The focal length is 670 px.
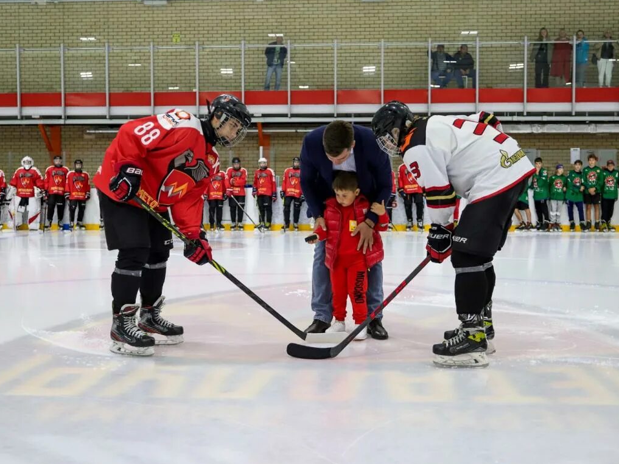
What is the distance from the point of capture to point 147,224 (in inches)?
117

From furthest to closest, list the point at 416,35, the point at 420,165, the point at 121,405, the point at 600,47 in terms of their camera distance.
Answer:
the point at 416,35 → the point at 600,47 → the point at 420,165 → the point at 121,405

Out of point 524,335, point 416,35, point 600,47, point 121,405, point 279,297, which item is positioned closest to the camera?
point 121,405

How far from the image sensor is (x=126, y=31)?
17.2m

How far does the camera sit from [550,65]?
13838 mm

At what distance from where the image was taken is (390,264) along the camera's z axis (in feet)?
21.3

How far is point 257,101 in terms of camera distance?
569 inches

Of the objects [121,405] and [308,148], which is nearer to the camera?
[121,405]

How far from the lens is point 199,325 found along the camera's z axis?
3496 millimetres

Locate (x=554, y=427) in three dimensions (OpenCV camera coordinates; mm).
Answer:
(695, 555, 1904)

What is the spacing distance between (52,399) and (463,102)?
42.2 feet

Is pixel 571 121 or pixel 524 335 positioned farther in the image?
pixel 571 121

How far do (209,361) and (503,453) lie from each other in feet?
4.50

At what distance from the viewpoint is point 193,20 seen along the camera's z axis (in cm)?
1707

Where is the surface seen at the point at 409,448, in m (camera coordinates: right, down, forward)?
(0.26, 0.56, 1.73)

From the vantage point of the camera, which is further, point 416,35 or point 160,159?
point 416,35

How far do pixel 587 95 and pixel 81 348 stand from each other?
13082 millimetres

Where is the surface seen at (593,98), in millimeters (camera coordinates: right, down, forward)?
(5788, -2715, 13663)

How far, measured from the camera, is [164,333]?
3165mm

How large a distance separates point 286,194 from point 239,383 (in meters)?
11.6

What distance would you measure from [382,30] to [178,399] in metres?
15.8

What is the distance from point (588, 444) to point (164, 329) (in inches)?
78.7

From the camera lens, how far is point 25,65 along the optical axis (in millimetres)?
14444
